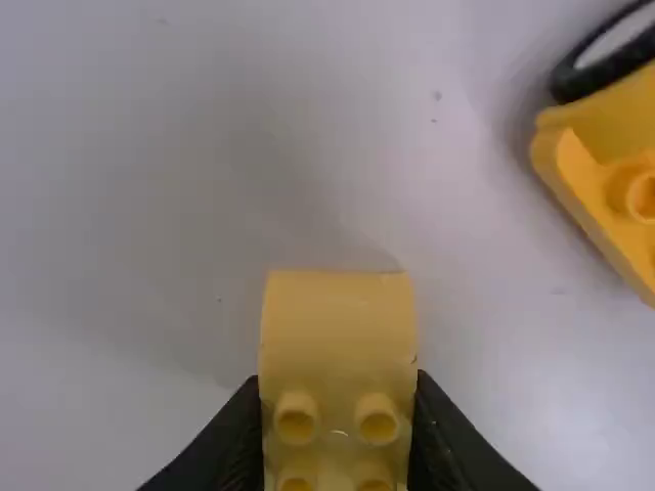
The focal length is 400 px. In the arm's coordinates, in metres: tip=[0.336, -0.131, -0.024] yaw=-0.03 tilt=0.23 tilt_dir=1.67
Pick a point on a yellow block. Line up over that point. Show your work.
Yellow block: at (338, 331)
Going straight down, the gripper lands at: (338, 394)
Error right in the picture ≈ 0.000 m
Error up in the picture ≈ 0.023 m
Picture right, in the arm's axes = (cos(yaw), sin(yaw)) = (cos(-0.03), sin(-0.03)) = (1.000, -0.030)
Picture up, in the arm's axes = (-sin(yaw), cos(yaw)) = (0.030, 1.000)
Move = error right · picture right + error up · picture up = 0.000 · (1.000, -0.030) + 0.023 · (0.030, 1.000) = (0.001, 0.023) m
New position = tip + move = (0.336, -0.131) + (0.001, 0.023) = (0.337, -0.108) m
Length of the move = √(0.001² + 0.023²) = 0.023 m
Already lined up (within 0.02 m)? 0.023 ≥ 0.02, so no
